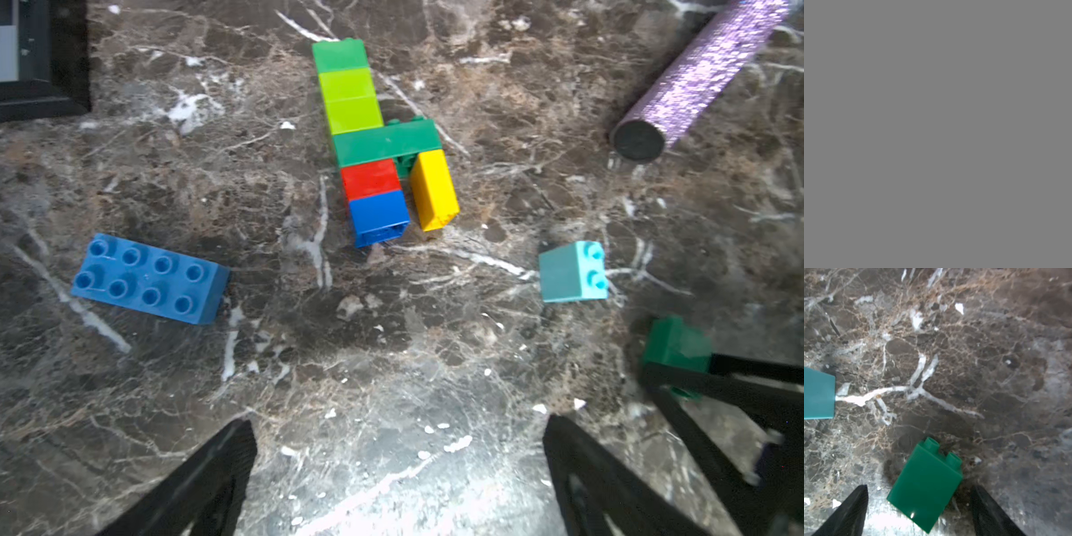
Q1. displacement to the dark green brick at (926, 485), fingertip origin, gripper axes
Answer in a sentence.
A1. Head 5 mm right, 7 mm up and 1 mm back.

